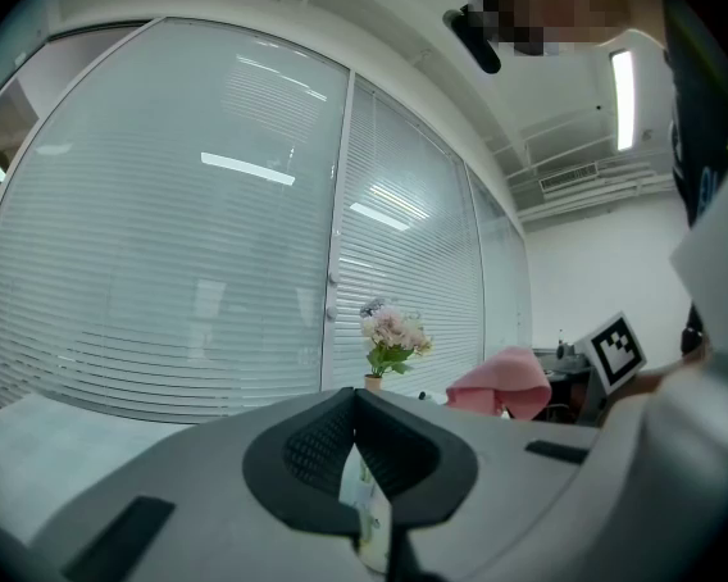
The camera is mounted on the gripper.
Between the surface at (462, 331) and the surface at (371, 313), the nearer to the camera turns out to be the surface at (371, 313).
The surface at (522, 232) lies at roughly 247.8 centimetres from the camera.
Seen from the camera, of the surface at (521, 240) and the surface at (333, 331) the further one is the surface at (521, 240).
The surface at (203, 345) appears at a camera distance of 34.1 centimetres.
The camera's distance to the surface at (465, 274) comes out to 104.2 centimetres.
